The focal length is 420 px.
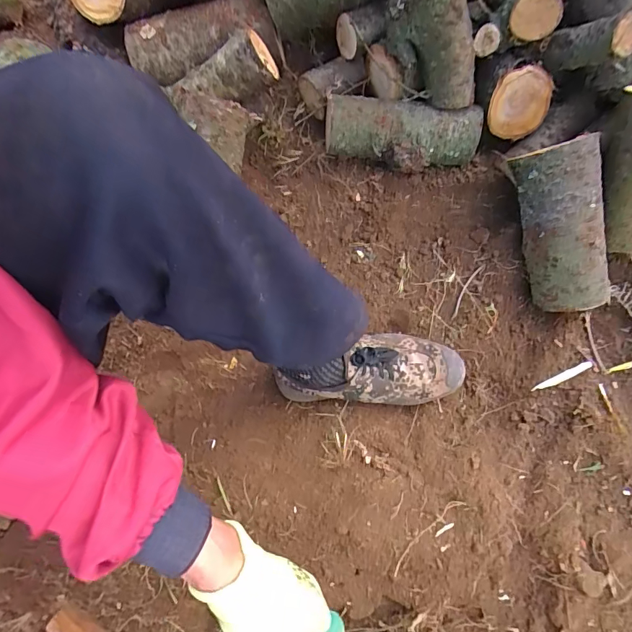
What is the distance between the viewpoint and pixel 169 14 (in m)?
0.73

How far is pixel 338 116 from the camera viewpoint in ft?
2.21

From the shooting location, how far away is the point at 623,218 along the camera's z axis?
65.2cm

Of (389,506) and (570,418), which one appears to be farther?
(570,418)

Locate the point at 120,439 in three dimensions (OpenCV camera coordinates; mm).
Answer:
(-144, 90, 305)

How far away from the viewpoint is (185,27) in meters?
0.71

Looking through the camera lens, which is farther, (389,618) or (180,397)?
(180,397)

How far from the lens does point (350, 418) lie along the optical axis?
617 millimetres

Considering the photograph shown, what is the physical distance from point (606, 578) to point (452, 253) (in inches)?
19.58

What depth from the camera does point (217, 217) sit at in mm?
265

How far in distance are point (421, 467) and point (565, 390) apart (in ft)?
0.86

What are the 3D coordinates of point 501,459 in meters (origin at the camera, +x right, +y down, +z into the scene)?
(0.259, 0.201, 0.583)

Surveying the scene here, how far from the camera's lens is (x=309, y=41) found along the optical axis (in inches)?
30.14

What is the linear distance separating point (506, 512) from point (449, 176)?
54.4cm

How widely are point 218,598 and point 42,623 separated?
0.46 m

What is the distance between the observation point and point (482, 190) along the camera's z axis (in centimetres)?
73.9

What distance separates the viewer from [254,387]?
0.67m

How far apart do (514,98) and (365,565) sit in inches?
28.65

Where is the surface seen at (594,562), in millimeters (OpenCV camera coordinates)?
(365, 323, 546)

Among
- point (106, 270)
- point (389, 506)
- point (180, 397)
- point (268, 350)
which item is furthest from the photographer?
point (180, 397)

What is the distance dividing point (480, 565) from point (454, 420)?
0.19 m

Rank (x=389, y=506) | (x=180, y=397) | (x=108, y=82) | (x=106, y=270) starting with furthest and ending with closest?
(x=180, y=397)
(x=389, y=506)
(x=106, y=270)
(x=108, y=82)

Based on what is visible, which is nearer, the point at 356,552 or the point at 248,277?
the point at 248,277
